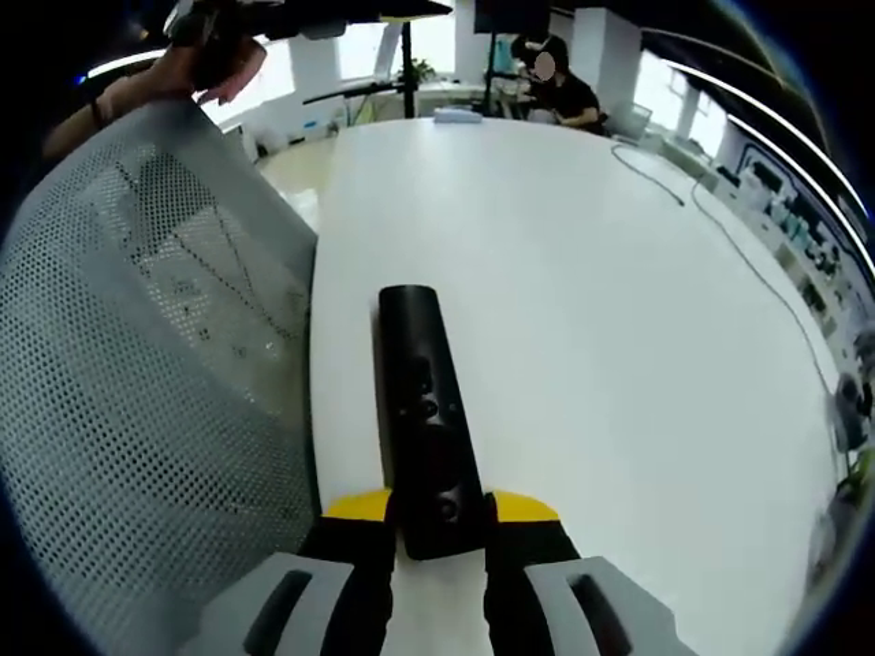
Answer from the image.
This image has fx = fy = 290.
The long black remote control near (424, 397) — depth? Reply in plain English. 5.0 in.
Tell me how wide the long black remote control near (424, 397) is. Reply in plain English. Something like 1.3 in.
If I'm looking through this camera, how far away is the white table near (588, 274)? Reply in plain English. The camera is 8.4 in from the white table near (588, 274).
